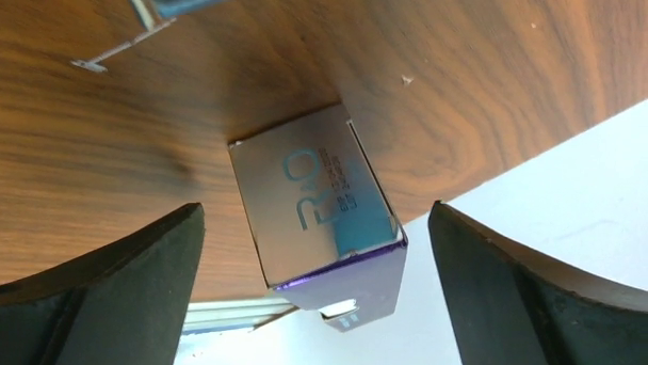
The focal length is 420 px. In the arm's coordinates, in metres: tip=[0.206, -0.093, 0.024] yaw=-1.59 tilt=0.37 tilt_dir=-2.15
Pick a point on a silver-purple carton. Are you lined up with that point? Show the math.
Silver-purple carton: pixel (312, 220)
Going straight down, the gripper lands at: (311, 191)
Error right in the picture: about -0.006 m
Error up in the picture: about 0.028 m (as if seen from straight overhead; perspective puts the point's pixel below the landing spot)
Picture right, in the arm's axes = (cos(yaw), sin(yaw)) = (cos(-1.59), sin(-1.59)) = (-0.019, -1.000)
Picture up, in the arm's axes = (-sin(yaw), cos(yaw)) = (1.000, -0.019)
Move = error right * picture right + error up * picture up = -0.006 * (-0.019, -1.000) + 0.028 * (1.000, -0.019) = (0.028, 0.005) m
Target = tip + move = (0.206, -0.093) + (0.028, 0.005) = (0.234, -0.088) m
Length of the move = sqrt(0.028^2 + 0.005^2) = 0.028 m
Lined up (within 0.02 m)? 0.028 >= 0.02, so no
